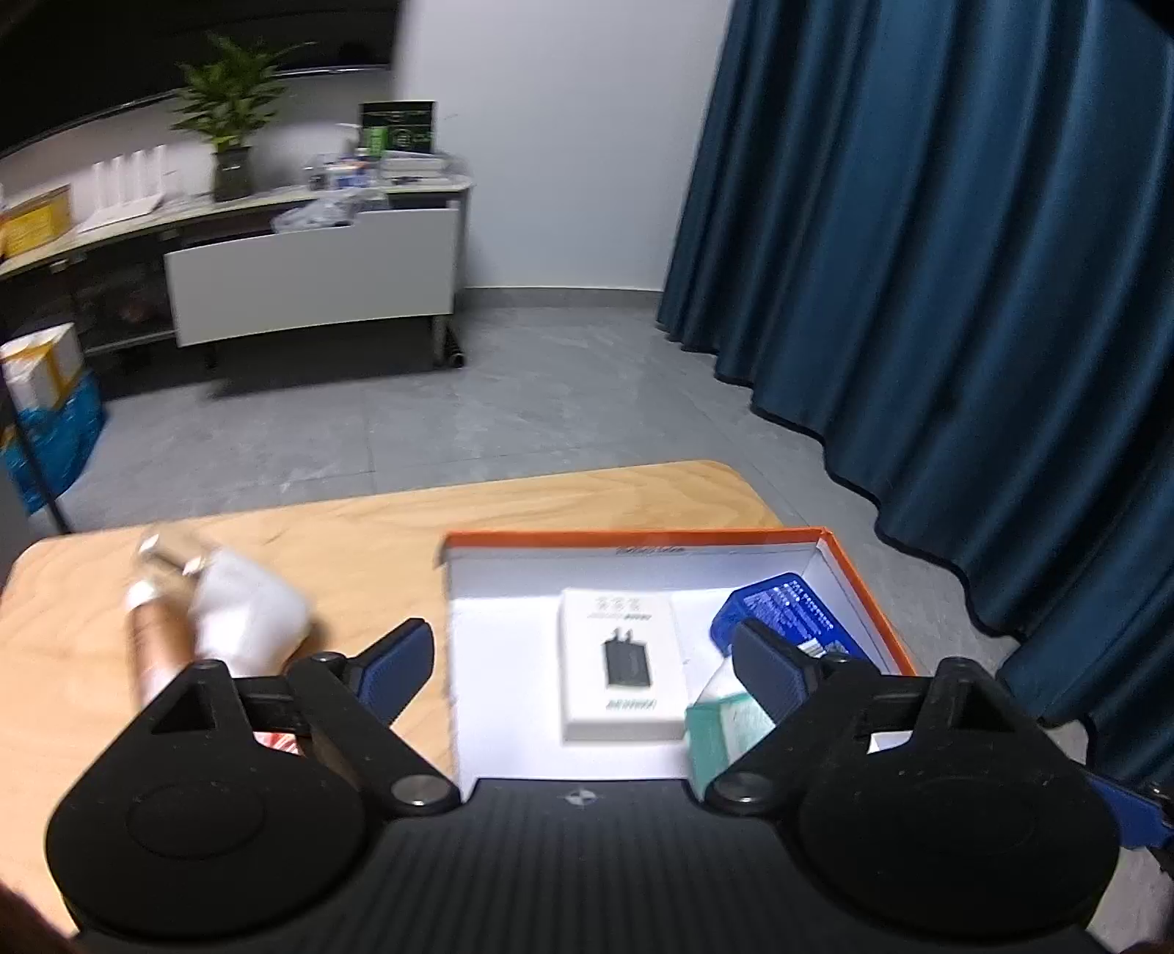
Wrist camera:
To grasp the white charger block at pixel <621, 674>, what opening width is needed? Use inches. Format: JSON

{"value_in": 2.3}

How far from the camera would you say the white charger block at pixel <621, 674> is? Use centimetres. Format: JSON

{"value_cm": 24.6}

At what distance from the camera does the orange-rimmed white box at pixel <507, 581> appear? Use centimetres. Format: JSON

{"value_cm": 29.5}

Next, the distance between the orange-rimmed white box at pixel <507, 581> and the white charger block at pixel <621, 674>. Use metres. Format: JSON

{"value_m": 0.085}

